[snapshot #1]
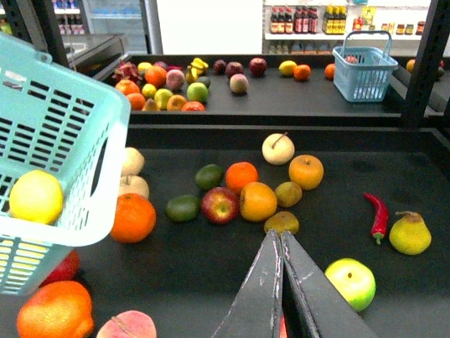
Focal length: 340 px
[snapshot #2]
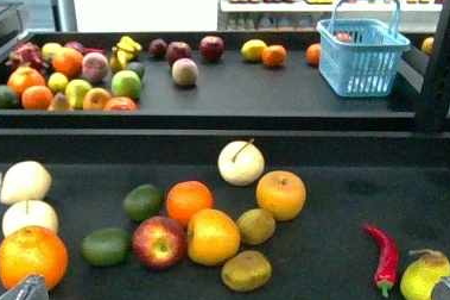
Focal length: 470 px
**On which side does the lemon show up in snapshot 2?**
right

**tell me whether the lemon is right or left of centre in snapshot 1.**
left

